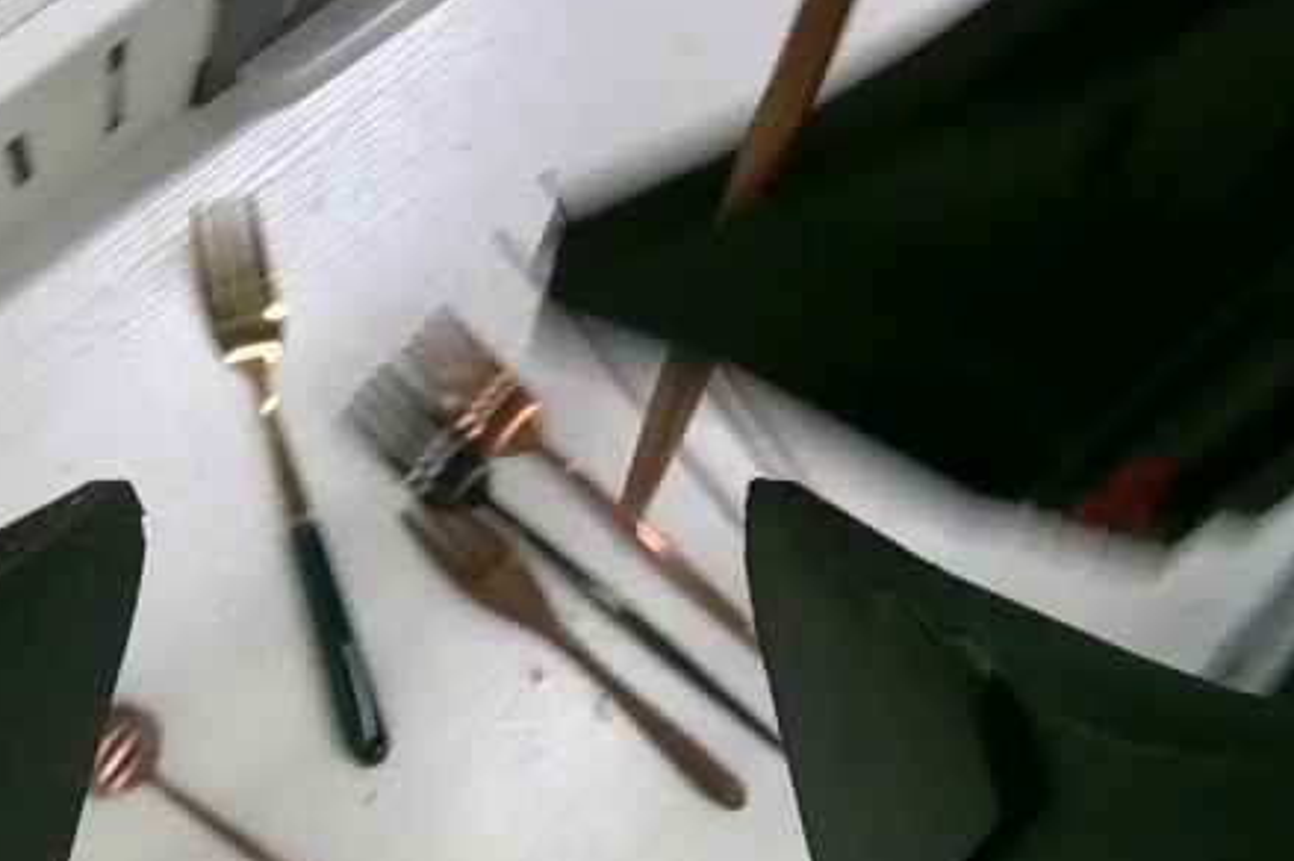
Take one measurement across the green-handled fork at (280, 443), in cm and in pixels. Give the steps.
Real span: about 19.2 cm
Edges: (216, 201), (365, 762)
Span in pixels = sqrt((365 - 216)^2 + (762 - 201)^2) = 580 px
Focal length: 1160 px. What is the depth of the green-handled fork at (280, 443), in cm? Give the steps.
Distance = focal length * real span / span in pixels = 1160 * 19.2 / 580 = 38.4 cm
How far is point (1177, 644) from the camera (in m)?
0.49
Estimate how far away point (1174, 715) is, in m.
0.07
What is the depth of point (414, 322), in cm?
40.2
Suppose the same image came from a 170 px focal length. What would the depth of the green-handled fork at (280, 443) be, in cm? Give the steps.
Distance = focal length * real span / span in pixels = 170 * 19.2 / 580 = 5.6 cm
